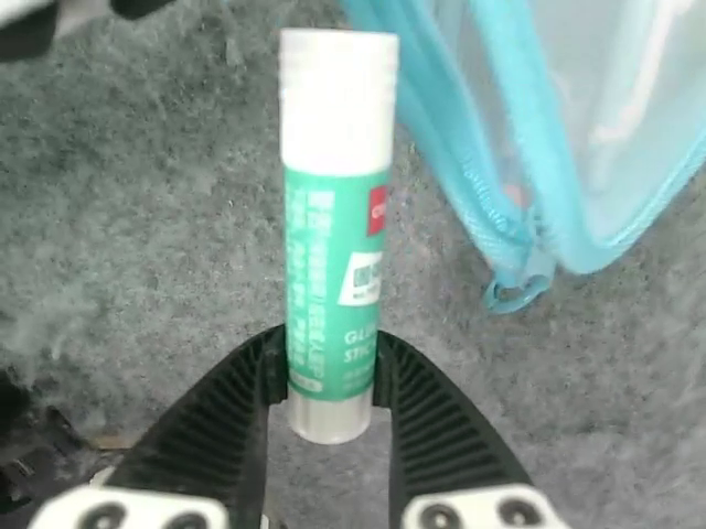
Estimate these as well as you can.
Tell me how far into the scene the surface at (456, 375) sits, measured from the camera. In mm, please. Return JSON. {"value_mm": 234}
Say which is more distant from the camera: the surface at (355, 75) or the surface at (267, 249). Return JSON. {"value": "surface at (267, 249)"}
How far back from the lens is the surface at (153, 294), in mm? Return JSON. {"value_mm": 216}
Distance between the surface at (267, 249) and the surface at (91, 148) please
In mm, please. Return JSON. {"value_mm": 79}
